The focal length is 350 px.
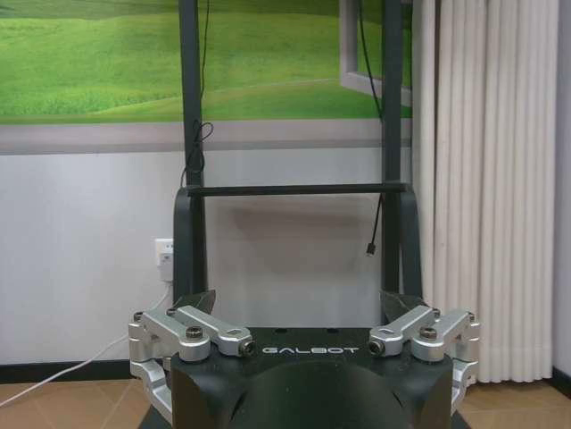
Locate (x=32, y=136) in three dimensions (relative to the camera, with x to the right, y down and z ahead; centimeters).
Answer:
(-72.0, -23.6, 100.2)

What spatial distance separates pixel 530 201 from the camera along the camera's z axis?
3.071 ft

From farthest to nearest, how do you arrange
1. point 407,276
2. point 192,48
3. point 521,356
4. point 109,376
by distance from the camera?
point 109,376 > point 521,356 > point 192,48 > point 407,276

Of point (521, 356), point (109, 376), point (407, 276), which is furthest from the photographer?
point (109, 376)

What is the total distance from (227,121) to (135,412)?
0.845 m

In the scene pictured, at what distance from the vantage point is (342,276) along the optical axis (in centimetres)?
109.2

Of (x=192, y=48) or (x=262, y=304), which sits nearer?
(x=192, y=48)

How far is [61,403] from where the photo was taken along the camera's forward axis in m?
0.967

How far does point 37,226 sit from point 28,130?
10.97 inches

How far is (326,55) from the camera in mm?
1023

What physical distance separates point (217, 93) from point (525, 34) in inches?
33.02

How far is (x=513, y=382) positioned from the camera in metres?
1.021

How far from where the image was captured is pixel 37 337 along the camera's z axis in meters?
1.062

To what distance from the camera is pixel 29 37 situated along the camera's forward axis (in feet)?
3.203

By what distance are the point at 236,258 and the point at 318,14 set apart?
0.760m

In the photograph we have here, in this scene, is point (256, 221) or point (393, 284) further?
point (256, 221)

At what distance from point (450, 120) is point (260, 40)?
0.574 metres

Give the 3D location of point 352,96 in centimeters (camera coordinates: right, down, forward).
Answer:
(21.4, -36.3, 103.8)

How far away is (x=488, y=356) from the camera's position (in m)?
0.962

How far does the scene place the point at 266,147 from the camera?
1041 millimetres

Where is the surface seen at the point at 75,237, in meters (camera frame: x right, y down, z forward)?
(-0.615, 0.059, 1.038)

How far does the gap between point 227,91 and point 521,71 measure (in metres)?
0.795
